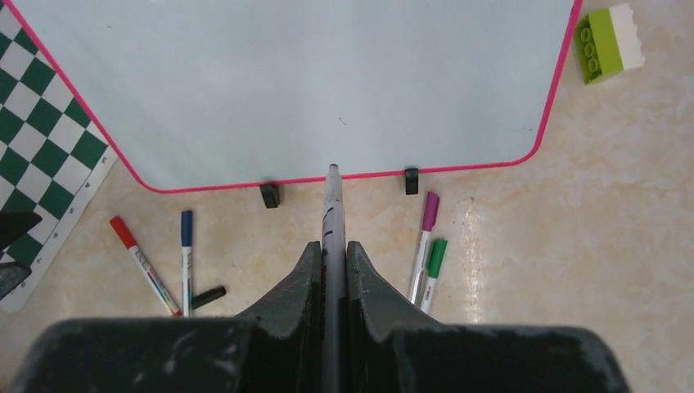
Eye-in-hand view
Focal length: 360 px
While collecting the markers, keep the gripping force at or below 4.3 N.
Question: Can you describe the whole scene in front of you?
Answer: I'm looking down at a beige, stone-like surface with a pink-edged whiteboard lying across the top of the view. Below the board are markers with red, blue, purple and green ends, along with a small black piece. A green-and-white checkered board is on the left, and a green and white toy brick stands at the upper right.

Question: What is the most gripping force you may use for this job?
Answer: I may use at most 4.3 N of gripping force.

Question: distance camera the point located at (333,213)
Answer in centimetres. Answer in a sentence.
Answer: It's roughly 15.5 centimetres from the lens.

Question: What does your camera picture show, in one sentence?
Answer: It shows my gripper above a beige surface with a whiteboard, several coloured markers, a checkered board and a toy brick.

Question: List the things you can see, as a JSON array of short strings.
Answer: ["whiteboard with pink edge", "green-and-white checkered board", "red marker", "blue marker", "purple marker", "green marker", "small black piece near the blue marker", "two black pieces at the whiteboard's edge", "green and white toy brick", "black gripper"]

